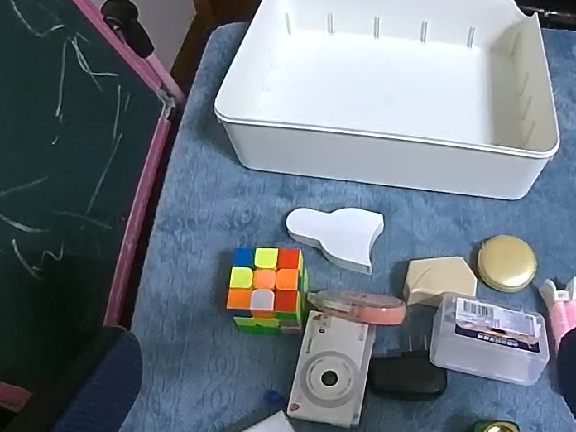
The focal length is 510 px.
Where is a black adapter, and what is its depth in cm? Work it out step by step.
Pixel: (407, 376)
Opposite edges: (368, 375), (447, 375)
Size in pixels = 447 - 368 = 79 px
Actual size: about 6.1 cm
Depth = focal length * actual size / size in pixels = 510 * 6.1 / 79 = 39.4 cm
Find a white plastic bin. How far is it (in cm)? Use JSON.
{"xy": [385, 84], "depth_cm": 57.8}
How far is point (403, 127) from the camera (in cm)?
54.0
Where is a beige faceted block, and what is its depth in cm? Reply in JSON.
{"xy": [439, 280], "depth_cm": 41.6}
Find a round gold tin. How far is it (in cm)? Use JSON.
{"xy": [506, 264], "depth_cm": 42.9}
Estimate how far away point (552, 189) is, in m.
0.490
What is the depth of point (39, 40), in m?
0.519
